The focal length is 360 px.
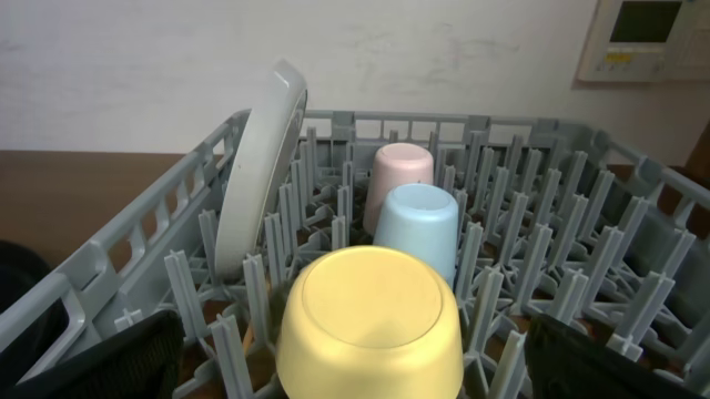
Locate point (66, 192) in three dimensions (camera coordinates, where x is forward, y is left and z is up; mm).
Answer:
(508, 407, 8)

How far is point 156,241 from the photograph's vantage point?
0.304 meters

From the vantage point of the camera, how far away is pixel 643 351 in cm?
28.5

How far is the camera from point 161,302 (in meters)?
0.304

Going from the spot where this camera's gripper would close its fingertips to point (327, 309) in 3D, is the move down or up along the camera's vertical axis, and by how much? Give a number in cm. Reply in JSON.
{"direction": "down", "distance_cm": 2.8}

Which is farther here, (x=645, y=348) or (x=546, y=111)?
(x=546, y=111)

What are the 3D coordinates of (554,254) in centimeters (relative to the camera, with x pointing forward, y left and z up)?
(36.9, -20.8, -5.8)

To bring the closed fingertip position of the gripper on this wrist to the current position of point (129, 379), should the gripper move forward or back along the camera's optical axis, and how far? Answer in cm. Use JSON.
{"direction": "back", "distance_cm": 2.1}

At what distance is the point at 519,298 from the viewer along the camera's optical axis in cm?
31.3

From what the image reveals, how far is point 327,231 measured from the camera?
1.311 feet

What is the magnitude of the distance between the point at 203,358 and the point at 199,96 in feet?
1.447

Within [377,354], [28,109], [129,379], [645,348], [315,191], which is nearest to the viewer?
[129,379]

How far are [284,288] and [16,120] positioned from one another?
2.046 ft

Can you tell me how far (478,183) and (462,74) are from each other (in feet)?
0.604

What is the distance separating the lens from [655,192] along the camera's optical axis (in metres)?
0.368

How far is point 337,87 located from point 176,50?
0.252 m

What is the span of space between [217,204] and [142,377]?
1.188 feet

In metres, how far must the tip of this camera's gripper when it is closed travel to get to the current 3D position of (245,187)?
0.150

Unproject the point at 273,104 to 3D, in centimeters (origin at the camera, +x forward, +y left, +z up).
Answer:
(22.8, 5.0, 5.9)

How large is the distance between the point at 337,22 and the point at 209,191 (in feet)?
1.019

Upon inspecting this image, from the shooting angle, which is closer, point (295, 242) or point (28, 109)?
point (295, 242)

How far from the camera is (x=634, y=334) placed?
0.857ft

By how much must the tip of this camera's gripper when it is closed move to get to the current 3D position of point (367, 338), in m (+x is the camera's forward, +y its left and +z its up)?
(0.092, -0.008, -0.038)

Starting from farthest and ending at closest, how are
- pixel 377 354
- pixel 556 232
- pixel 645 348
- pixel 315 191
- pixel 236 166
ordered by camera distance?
pixel 315 191 → pixel 556 232 → pixel 645 348 → pixel 236 166 → pixel 377 354

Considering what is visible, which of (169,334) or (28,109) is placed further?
(28,109)

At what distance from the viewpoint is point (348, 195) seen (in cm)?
36.5

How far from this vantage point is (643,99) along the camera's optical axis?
1.864 ft
